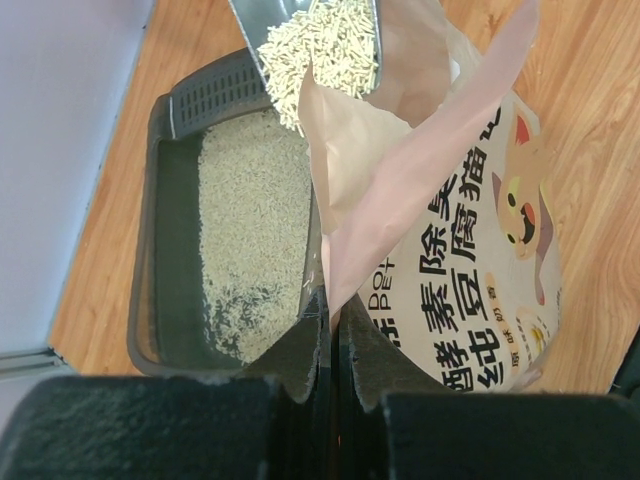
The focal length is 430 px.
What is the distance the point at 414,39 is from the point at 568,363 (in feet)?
0.95

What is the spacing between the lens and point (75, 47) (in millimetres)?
627

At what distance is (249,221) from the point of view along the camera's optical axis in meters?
0.51

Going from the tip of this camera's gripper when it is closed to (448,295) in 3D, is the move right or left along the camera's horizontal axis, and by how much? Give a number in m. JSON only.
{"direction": "right", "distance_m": 0.056}

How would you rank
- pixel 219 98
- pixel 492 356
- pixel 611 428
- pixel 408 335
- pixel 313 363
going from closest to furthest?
pixel 611 428, pixel 313 363, pixel 408 335, pixel 492 356, pixel 219 98

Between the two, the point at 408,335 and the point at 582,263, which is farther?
the point at 582,263

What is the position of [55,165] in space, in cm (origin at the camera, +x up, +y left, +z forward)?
(11.1, 39.5, 66.0)

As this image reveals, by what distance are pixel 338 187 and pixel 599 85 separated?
0.32 meters

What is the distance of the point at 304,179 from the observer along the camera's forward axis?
484 millimetres

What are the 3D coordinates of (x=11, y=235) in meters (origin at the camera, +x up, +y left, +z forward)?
(0.006, 0.451, 0.647)

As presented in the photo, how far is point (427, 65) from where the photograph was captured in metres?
0.19

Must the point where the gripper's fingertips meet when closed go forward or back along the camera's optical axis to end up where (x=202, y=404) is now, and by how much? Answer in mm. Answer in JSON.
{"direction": "back", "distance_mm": 116}

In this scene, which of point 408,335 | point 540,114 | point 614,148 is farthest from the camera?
point 540,114

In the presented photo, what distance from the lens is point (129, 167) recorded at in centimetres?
65.1

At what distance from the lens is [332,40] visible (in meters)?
0.20

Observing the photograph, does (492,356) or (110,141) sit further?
(110,141)

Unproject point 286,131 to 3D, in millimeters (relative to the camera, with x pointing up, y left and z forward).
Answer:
(124, 38, 499)

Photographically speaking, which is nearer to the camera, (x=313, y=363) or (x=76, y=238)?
(x=313, y=363)

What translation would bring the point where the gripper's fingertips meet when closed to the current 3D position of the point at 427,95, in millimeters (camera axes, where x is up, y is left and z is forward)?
(84, -43, 42)

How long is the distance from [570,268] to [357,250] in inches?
11.64

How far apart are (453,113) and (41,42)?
0.66 meters

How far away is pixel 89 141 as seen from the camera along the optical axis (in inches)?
26.99

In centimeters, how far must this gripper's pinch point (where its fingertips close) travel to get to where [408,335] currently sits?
4.4

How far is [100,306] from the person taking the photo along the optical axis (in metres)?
0.66

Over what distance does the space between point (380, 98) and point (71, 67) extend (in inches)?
24.21

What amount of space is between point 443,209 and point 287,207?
30.3 cm

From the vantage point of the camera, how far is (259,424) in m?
0.03
